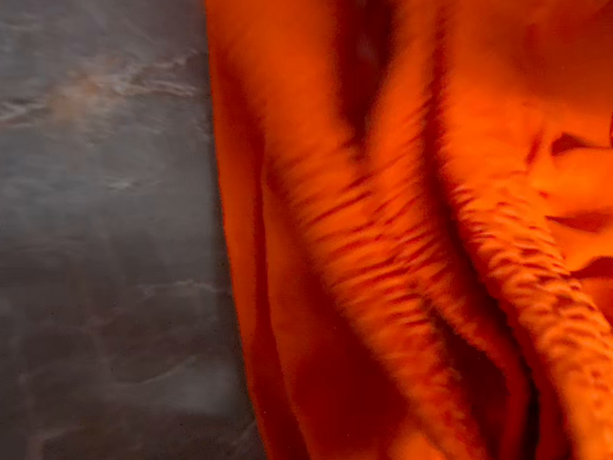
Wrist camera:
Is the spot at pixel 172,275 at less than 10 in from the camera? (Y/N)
Y
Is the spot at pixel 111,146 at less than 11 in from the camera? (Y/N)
Y
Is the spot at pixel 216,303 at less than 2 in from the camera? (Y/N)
N
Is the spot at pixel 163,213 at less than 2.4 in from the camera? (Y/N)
N
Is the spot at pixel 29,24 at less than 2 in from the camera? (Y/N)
N
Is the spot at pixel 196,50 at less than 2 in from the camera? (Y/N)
N
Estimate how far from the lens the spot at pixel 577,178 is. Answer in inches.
About 5.3 in
